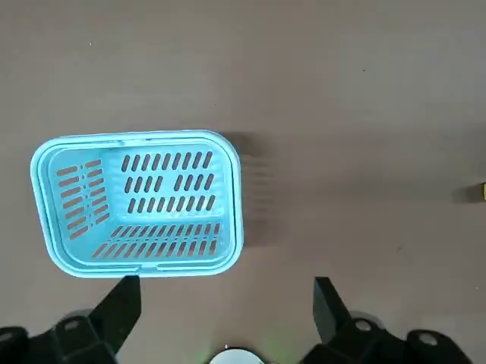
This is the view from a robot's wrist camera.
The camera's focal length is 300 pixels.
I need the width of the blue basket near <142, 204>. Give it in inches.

12.6 in

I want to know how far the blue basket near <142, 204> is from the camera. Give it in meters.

0.647 m

